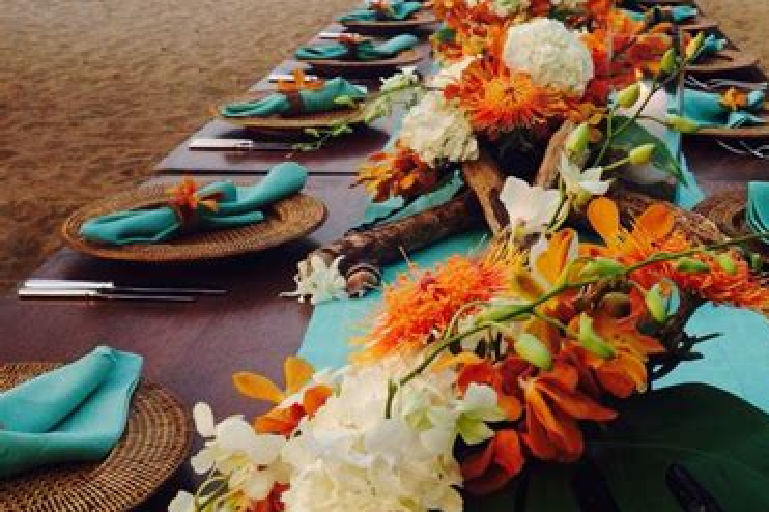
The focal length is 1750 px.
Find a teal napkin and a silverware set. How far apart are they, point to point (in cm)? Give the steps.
Teal napkin: pixel (222, 216), depth ~ 218.5 cm
Silverware set: pixel (112, 291), depth ~ 203.9 cm
Offset across the image ~ 13.3 cm
Depth offset = 218.5 - 203.9 = 14.6 cm
Straight-line distance = sqrt(offset across the image**2 + depth offset**2) = sqrt(13.3**2 + 14.6**2) = 19.7 cm
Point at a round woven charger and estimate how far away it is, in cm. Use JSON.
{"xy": [200, 241], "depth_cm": 213.9}
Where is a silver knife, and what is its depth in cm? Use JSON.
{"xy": [110, 287], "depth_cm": 204.1}
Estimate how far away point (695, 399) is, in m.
1.371
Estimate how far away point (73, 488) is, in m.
1.610
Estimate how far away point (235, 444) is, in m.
1.336
